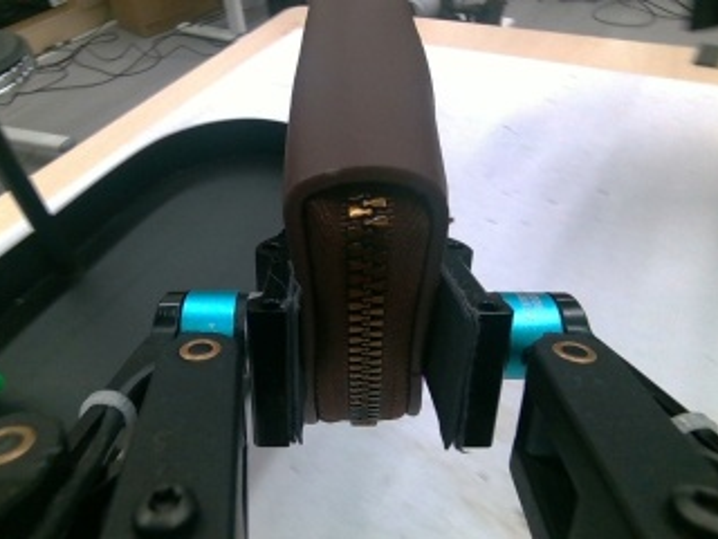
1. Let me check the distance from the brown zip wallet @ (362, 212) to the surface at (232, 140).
approximately 11.2 in
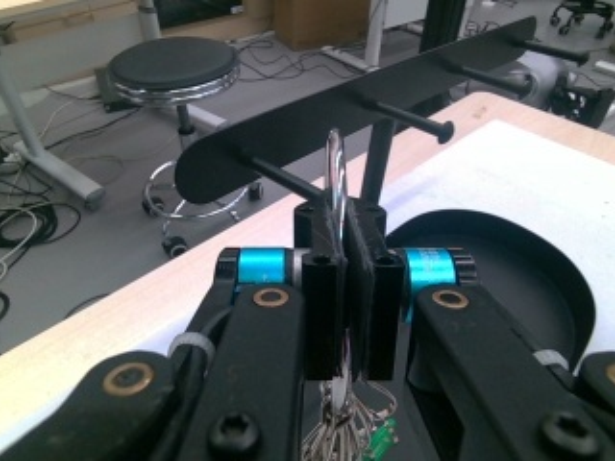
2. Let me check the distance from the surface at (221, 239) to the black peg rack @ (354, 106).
approximately 9.9 in
